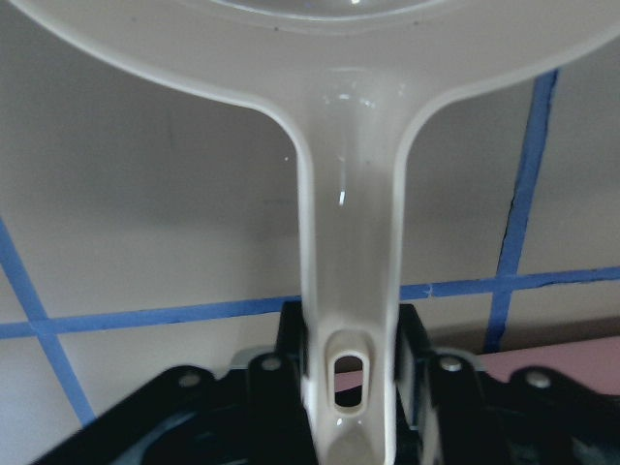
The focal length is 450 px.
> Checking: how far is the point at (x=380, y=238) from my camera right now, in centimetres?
15.0 centimetres
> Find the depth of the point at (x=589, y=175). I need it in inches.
7.8 inches
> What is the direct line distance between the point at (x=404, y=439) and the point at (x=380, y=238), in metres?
0.073 metres
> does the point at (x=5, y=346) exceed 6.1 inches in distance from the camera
yes
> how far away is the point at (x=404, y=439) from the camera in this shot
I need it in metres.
0.160 metres
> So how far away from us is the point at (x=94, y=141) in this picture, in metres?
0.172 metres
